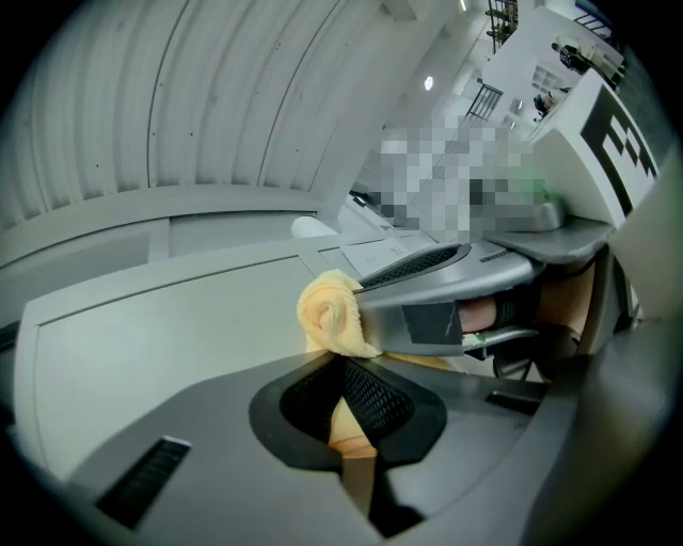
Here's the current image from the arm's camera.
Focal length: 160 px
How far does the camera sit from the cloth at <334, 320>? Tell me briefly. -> The cloth at <334, 320> sits 7.3 cm from the camera.
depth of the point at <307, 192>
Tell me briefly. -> Relative to the camera, the point at <307, 192> sits at a depth of 139.2 cm.
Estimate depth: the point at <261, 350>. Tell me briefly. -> The point at <261, 350> appears at a camera distance of 9.9 cm.
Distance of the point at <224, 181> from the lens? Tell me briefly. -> The point at <224, 181> is at a depth of 86.5 cm.
